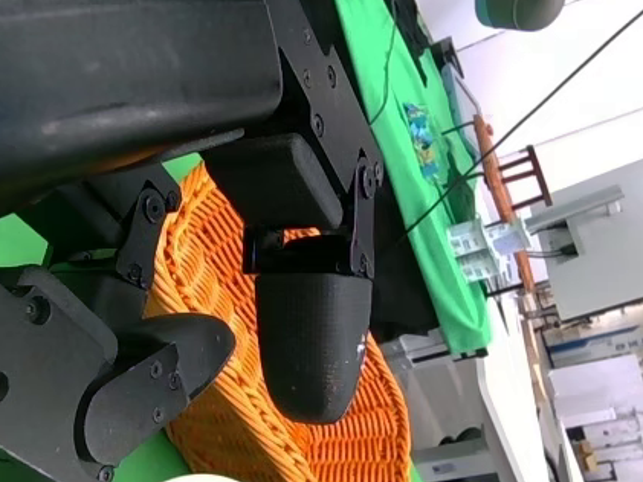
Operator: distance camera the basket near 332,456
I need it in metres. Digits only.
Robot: 0.487
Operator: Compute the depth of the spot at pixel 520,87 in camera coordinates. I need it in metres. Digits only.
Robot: 1.869
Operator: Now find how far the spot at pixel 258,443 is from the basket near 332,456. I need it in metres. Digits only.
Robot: 0.203
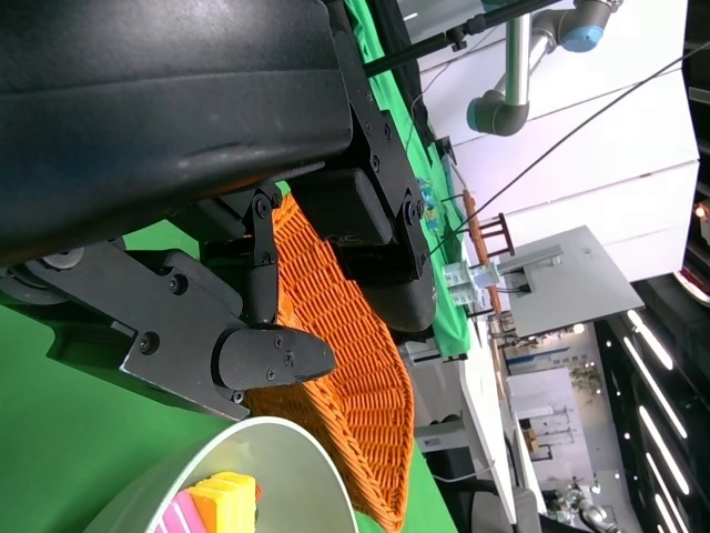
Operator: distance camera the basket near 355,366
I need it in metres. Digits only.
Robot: 0.512
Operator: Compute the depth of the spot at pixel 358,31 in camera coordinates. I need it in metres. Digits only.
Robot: 0.781
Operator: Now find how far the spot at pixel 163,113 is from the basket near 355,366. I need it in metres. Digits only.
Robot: 0.474
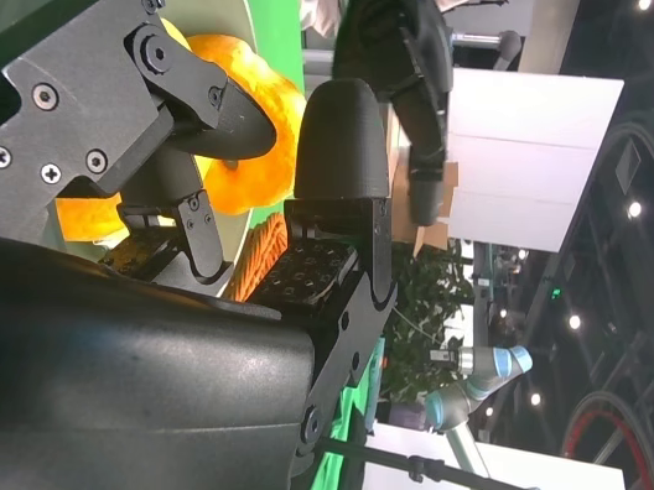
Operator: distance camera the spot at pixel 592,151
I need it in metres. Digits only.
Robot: 2.361
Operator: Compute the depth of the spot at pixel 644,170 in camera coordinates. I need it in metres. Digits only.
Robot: 3.987
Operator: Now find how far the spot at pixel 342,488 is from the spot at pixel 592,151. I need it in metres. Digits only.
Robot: 2.061
